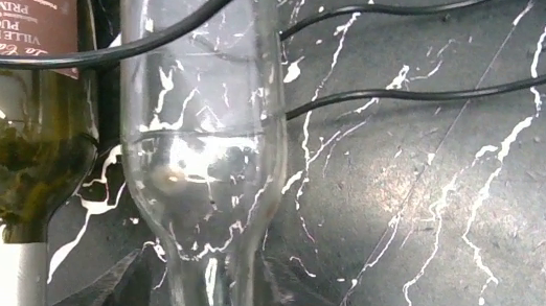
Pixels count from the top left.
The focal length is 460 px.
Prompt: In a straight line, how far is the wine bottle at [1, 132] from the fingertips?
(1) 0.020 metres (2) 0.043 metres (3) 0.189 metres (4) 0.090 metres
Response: 4

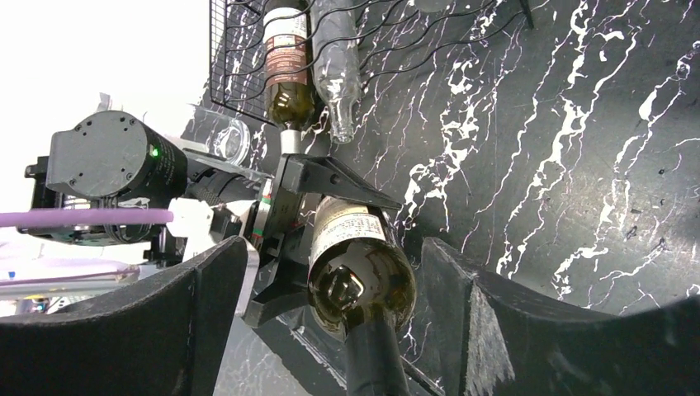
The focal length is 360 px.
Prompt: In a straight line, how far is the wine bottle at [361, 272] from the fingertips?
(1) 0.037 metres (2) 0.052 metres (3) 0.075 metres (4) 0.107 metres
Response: 3

